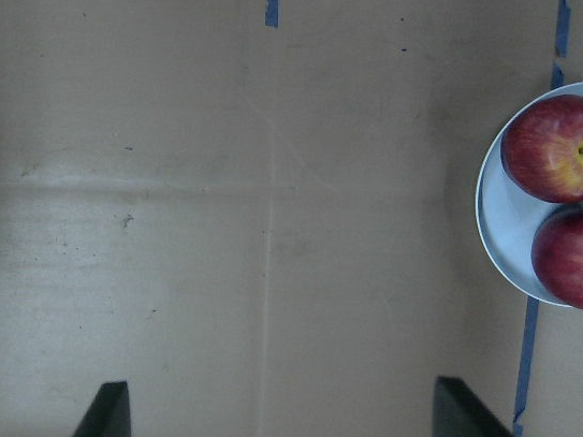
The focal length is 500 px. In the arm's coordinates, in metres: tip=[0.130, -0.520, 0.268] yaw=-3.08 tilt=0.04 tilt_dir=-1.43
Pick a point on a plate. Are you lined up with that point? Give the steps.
Plate: at (510, 216)
Where the gripper would land: (259, 260)
Offset right in the image ≈ 0.210 m
Offset up in the image ≈ 0.032 m
Image right, in the arm's axes = (cos(yaw), sin(yaw)) = (cos(-3.08), sin(-3.08)) = (-0.998, -0.062)
Image up, in the arm's axes = (-sin(yaw), cos(yaw)) = (0.062, -0.998)
Move = offset right · image right + offset up · image up = 0.210 · (-0.998, -0.062) + 0.032 · (0.062, -0.998) = (-0.208, -0.045) m
Goal = tip + move = (0.130, -0.520) + (-0.208, -0.045) = (-0.078, -0.565) m
Distance to move = √((-0.208)² + (-0.045)²) = 0.213 m
Lined up (within 0.02 m)? 0.213 ≥ 0.02, so no
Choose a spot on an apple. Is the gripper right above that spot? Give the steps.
Apple: at (543, 139)
Where the gripper would land: (259, 260)
Offset right in the image ≈ 0.201 m
Offset up in the image ≈ 0.092 m
Image right, in the arm's axes = (cos(yaw), sin(yaw)) = (cos(-3.08), sin(-3.08)) = (-0.998, -0.062)
Image up, in the arm's axes = (-sin(yaw), cos(yaw)) = (0.062, -0.998)
Move = offset right · image right + offset up · image up = 0.201 · (-0.998, -0.062) + 0.092 · (0.062, -0.998) = (-0.195, -0.104) m
Goal = tip + move = (0.130, -0.520) + (-0.195, -0.104) = (-0.065, -0.624) m
Distance to move = √((-0.195)² + (-0.104)²) = 0.221 m
Lined up (within 0.02 m)? 0.221 ≥ 0.02, so no
